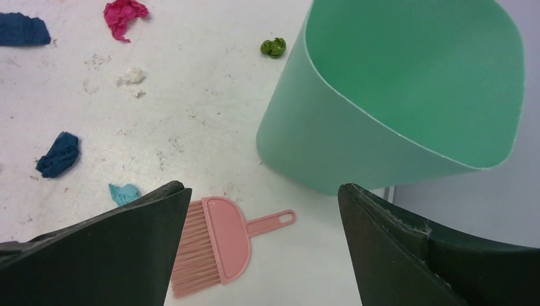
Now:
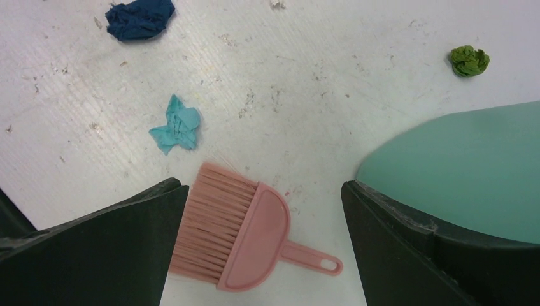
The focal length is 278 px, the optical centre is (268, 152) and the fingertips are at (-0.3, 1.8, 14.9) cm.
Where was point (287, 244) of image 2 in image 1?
[247, 224]
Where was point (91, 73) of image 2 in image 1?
[48, 209]
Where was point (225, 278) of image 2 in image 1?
[222, 273]
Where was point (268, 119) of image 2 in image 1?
[180, 159]
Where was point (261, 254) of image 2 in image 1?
[235, 241]
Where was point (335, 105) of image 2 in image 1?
[216, 123]
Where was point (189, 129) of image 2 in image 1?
[132, 196]
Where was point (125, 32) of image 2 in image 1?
[55, 169]
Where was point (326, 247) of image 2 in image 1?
[275, 207]
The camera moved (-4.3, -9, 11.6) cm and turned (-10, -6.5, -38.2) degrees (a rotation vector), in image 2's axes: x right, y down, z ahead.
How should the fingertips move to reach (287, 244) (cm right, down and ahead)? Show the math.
Match in image 1: (247, 224)
Lens distortion: small
With the camera's turn undone = (247, 224) rotated by (10, 6.5, 38.2) degrees = (253, 160)
Shift in y = 160 − 244 = -84 px
Pixels from centre = 160 − 152 = 8 px
Depth = (focal length × move down − pixels from centre × move ahead) ÷ shift = (278 × (-9) − 8 × 11.6) ÷ (-84) = (-2502 − 92.8) ÷ (-84) = -2594.8 ÷ (-84) = 30.9 cm
Right of the camera = (x − centre x) × depth ÷ focal length = (287 − 268) × 30.9 ÷ 278 = 2.1 cm
Down from the camera = (y − centre y) × depth ÷ focal length = (244 − 152) × 30.9 ÷ 278 = 10.2 cm
From the fingertips = (right, down, depth) − fingertips = (2.1, 10.2, 30.9) − (-0.3, 1.8, 14.9) = (2.4, 8.4, 16.0) cm
Between the fingers? no
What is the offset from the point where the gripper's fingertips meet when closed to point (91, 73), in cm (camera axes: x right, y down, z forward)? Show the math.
Match in image 1: (48, 209)
Lens distortion: small
With the camera's turn undone = (48, 209) rotated by (10, 6.5, 38.2) degrees = (115, 31)
Shift in y = 31 − 73 = -42 px
Pixels from centre = 31 − 152 = -121 px
Depth = (focal length × move down − pixels from centre × move ahead) ÷ shift = (278 × (-9) − (-121) × 11.6) ÷ (-42) = (-2502 − (-1403.6)) ÷ (-42) = -1098.4 ÷ (-42) = 26.2 cm
Right of the camera ≈ -16.9 cm
Down from the camera ≈ -7.6 cm
From the fingertips = (right, down, depth) − fingertips = (-16.9, -7.6, 26.2) − (-0.3, 1.8, 14.9) = (-16.6, -9.4, 11.3) cm
Between the fingers? no
